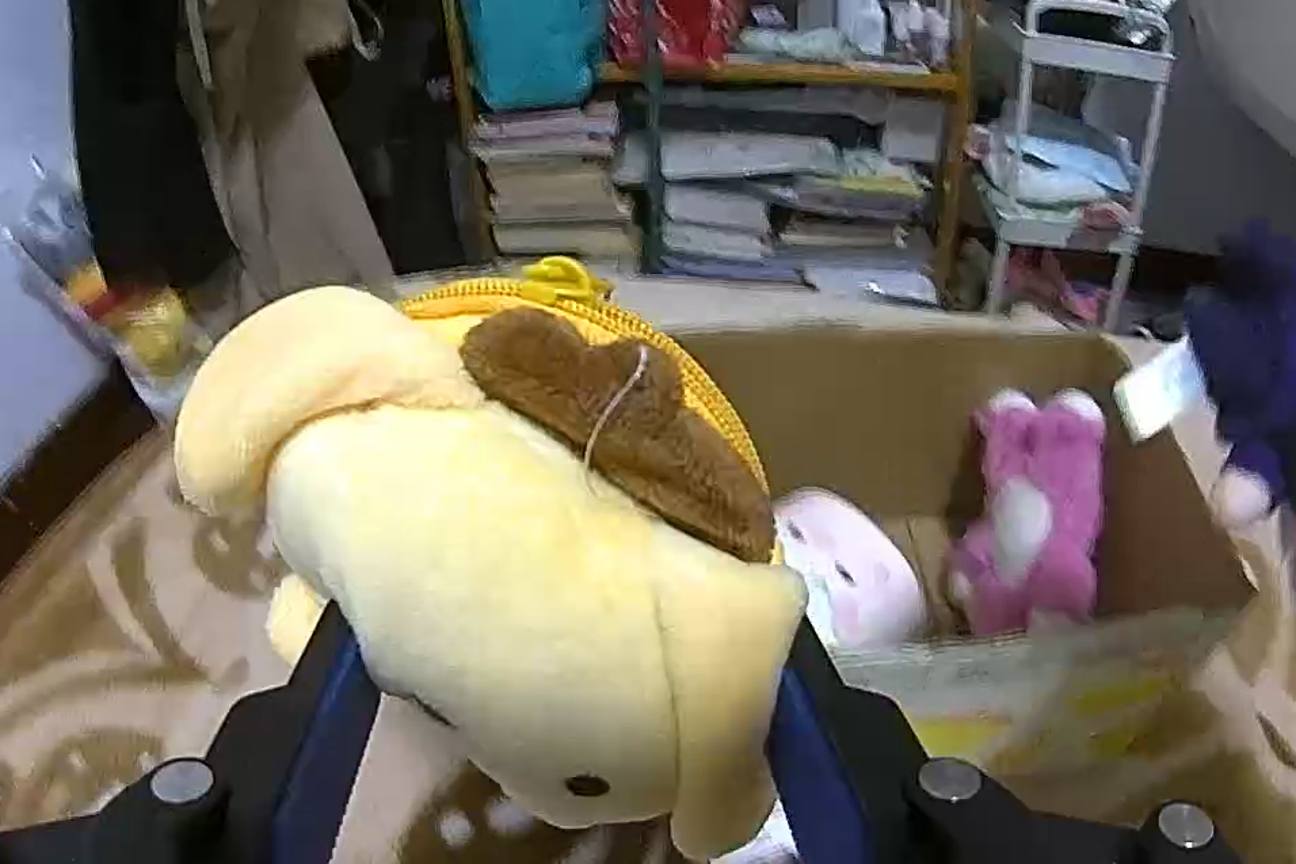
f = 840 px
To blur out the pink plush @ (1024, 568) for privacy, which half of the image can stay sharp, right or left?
left

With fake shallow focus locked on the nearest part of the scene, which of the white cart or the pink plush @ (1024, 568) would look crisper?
the pink plush

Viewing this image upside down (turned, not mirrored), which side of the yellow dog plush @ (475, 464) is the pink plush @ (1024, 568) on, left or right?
left

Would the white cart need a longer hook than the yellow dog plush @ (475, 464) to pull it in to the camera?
yes

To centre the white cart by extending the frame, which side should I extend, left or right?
right

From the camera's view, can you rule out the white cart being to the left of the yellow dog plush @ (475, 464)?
yes

